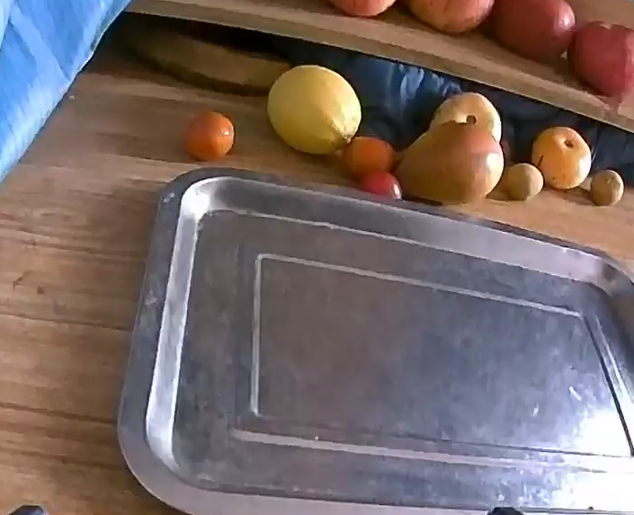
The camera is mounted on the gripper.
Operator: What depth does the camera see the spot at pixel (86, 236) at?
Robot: 31.9 centimetres
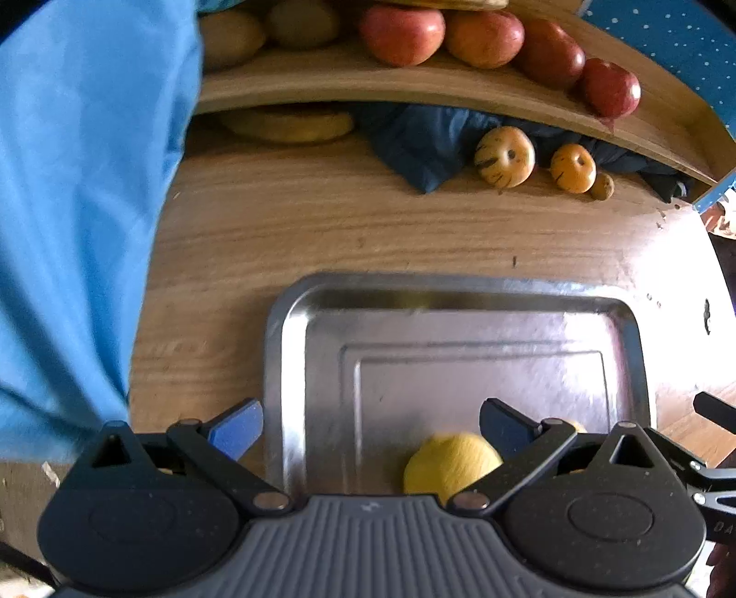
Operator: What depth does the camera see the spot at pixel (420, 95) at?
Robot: 20.6 centimetres
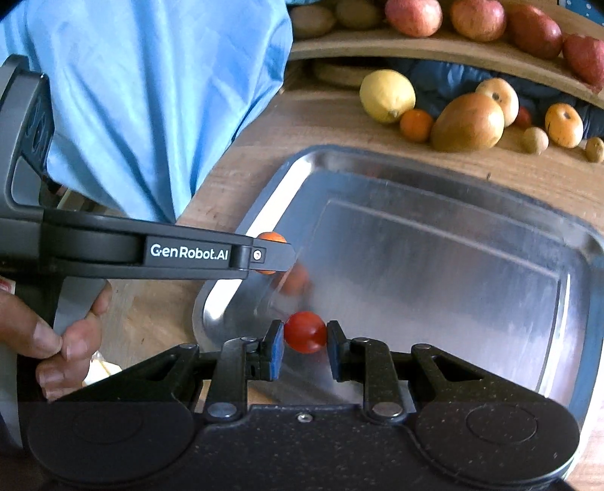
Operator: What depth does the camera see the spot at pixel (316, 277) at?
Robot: 20.4 centimetres
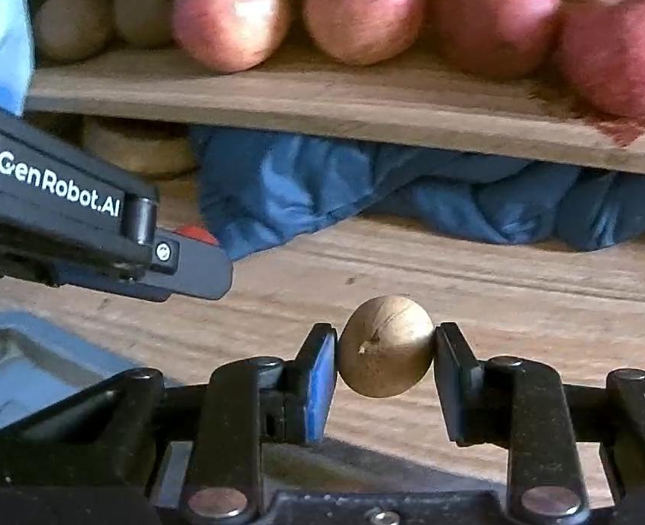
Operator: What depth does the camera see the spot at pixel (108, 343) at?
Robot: 27.1 centimetres
